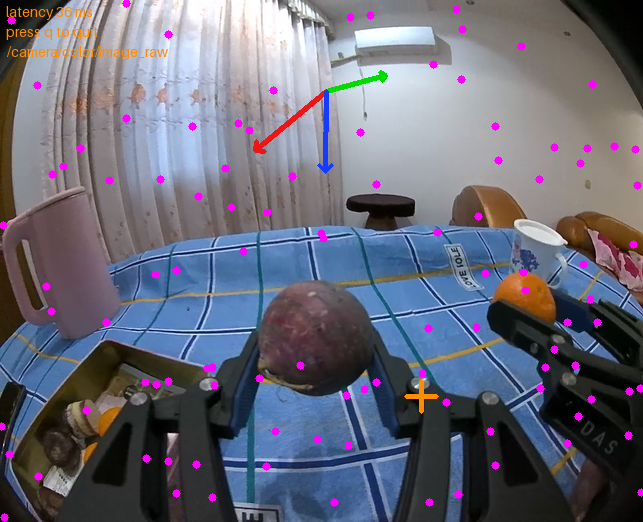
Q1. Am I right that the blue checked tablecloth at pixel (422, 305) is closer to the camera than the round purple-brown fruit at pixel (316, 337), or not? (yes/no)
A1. No.

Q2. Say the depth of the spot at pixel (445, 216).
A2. About 219.3 cm.

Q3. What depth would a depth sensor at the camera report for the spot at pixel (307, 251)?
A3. About 36.1 cm from the camera.

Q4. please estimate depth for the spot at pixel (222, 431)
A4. Depth: 6.2 cm.

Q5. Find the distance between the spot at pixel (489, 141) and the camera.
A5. Approximately 166.8 cm.

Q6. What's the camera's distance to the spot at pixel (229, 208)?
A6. Estimated at 128.9 cm.

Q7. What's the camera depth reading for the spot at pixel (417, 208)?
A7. The spot at pixel (417, 208) sits about 229.9 cm away.

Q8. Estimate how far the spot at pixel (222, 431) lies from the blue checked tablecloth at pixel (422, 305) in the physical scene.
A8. They're about 27.7 cm apart.

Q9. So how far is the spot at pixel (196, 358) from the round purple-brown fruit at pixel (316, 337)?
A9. About 19.7 cm, straight-line.

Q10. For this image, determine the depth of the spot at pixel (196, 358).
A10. It's 22.3 cm away.

